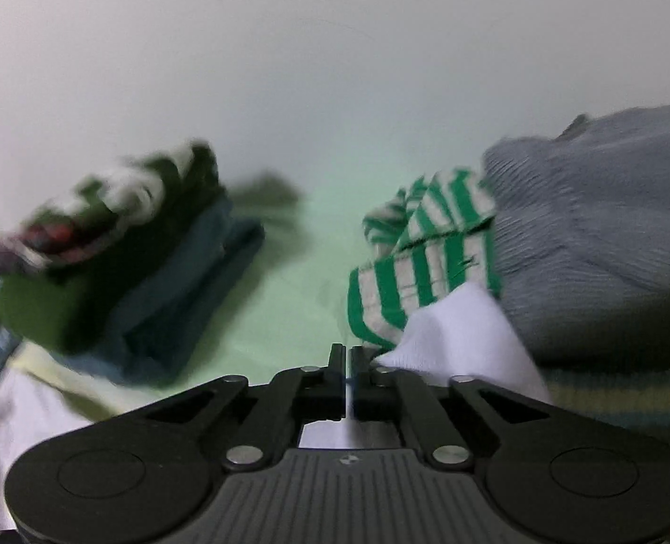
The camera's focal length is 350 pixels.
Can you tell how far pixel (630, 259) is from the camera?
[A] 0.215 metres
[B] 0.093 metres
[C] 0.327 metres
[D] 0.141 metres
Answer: [B] 0.093 metres
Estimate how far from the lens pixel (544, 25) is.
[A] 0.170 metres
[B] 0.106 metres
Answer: [A] 0.170 metres
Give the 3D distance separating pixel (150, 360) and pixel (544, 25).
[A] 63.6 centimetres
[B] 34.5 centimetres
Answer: [B] 34.5 centimetres
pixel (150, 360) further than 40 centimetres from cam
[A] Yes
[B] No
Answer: [B] No
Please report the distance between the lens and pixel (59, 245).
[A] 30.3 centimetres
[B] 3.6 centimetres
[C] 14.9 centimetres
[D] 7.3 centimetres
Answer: [C] 14.9 centimetres
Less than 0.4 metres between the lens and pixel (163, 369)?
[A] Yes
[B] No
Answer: [A] Yes
